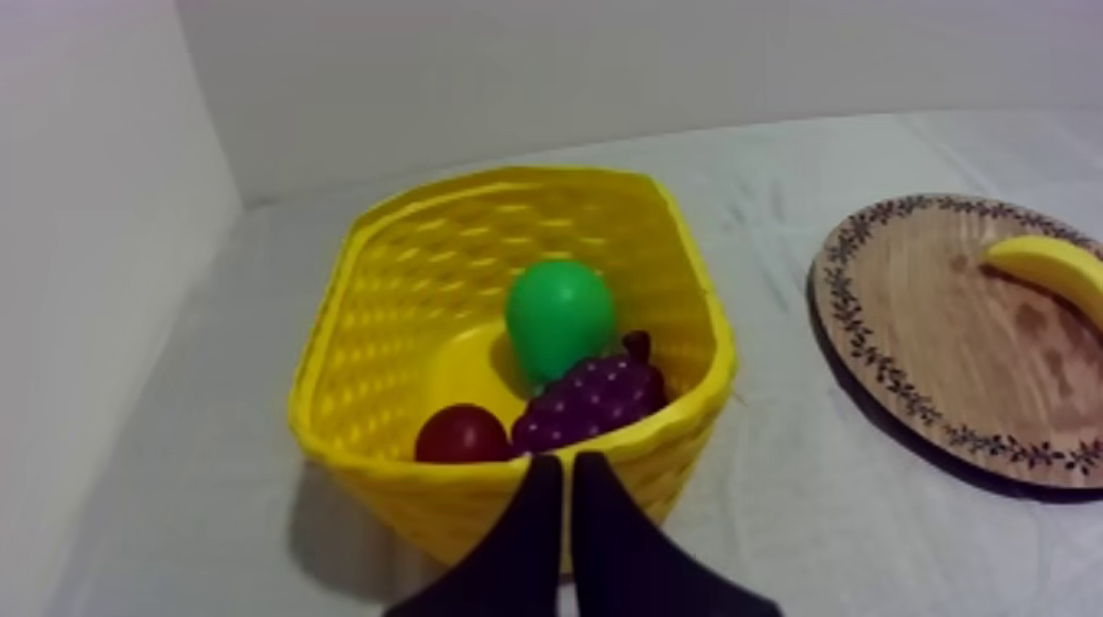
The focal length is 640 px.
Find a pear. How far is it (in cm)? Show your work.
Pixel: (558, 315)
Opposite edges: (509, 342), (610, 289)
Size in pixels = √((610 - 509)² + (342 - 289)²) = 114 px
Physical size ≈ 6.8 cm
Distance from the camera = focal length × physical size / size in pixels = 640 × 6.8 / 114 = 38.2 cm
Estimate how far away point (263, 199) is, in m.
0.702
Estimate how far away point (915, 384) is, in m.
0.336
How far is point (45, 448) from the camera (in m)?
0.327
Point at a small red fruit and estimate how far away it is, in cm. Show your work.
Pixel: (462, 435)
Opposite edges: (419, 434), (506, 434)
Size in pixels = 506 - 419 = 87 px
Physical size ≈ 4.4 cm
Distance from the camera = focal length × physical size / size in pixels = 640 × 4.4 / 87 = 32.4 cm
